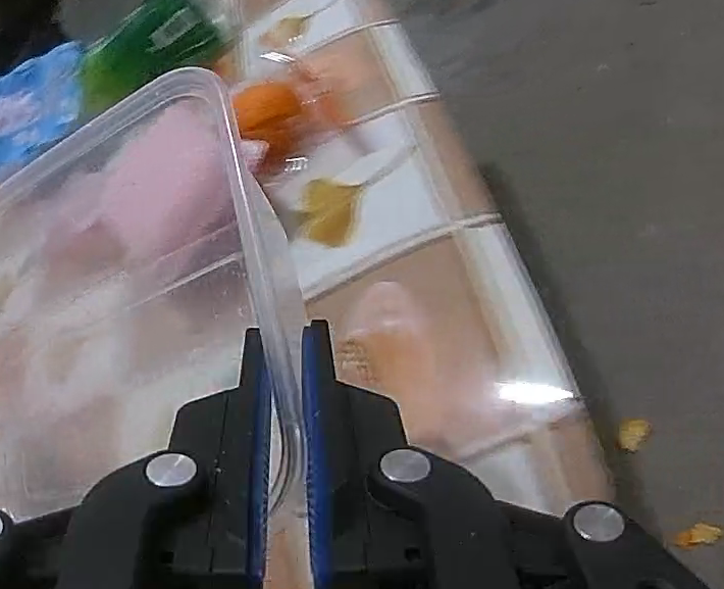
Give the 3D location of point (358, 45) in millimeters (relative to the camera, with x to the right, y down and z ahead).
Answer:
(0, -155, 371)

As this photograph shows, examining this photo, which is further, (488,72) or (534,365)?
(488,72)

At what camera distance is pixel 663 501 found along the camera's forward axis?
1.893 feet

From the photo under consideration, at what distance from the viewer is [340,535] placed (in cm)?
7.6

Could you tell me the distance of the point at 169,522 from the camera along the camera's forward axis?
0.246 ft

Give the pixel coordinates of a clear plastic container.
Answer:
(71, 317)

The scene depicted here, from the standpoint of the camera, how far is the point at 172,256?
184 millimetres

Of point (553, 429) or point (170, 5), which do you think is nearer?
point (553, 429)

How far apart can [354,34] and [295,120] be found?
8.4 centimetres

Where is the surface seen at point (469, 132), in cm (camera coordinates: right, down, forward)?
(17.6, -25.5, 97.5)

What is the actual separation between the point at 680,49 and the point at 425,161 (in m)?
0.769

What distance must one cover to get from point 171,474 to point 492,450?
0.150 metres

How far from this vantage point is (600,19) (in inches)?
36.95

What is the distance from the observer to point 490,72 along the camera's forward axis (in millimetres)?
1015

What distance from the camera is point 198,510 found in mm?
78

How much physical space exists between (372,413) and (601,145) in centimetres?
84.1

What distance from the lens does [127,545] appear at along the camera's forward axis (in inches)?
2.64

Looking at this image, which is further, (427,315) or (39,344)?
(427,315)
